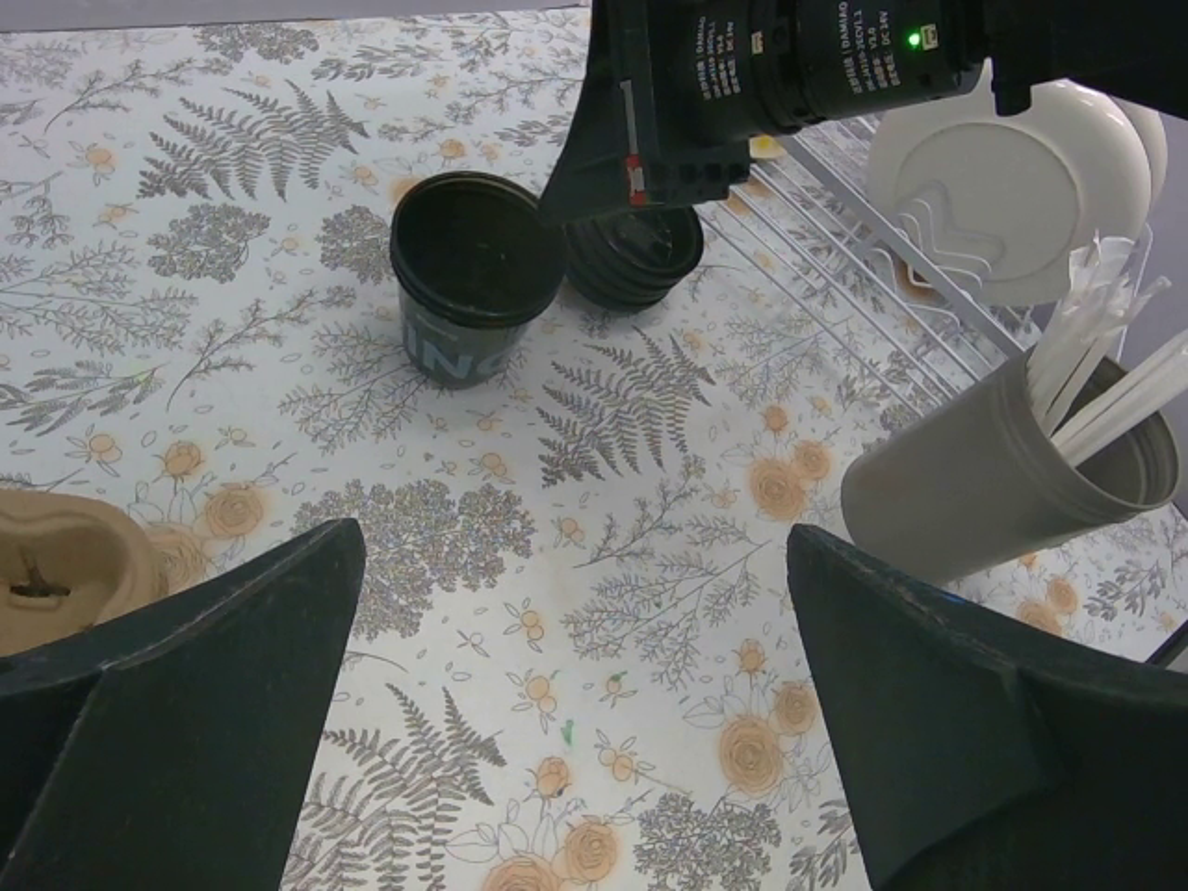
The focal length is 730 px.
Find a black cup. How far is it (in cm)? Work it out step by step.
Pixel: (476, 260)
Edge pixels: (465, 172), (497, 372)
Apparent size = √((497 − 465)² + (372 − 172)²) = 203 px
Physical size ≈ 11.3 cm
Depth = focal length × physical size ÷ apparent size = 730 × 11.3 ÷ 203 = 40.6 cm
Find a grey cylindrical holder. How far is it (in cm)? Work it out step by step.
Pixel: (971, 490)
Edge pixels: (975, 384), (1035, 550)
Apparent size = √((1035 − 975)² + (550 − 384)²) = 177 px
Physical size ≈ 10.3 cm
Depth = focal length × physical size ÷ apparent size = 730 × 10.3 ÷ 177 = 42.5 cm
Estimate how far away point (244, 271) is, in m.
0.43
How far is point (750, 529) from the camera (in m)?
0.47
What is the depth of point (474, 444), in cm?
43.5
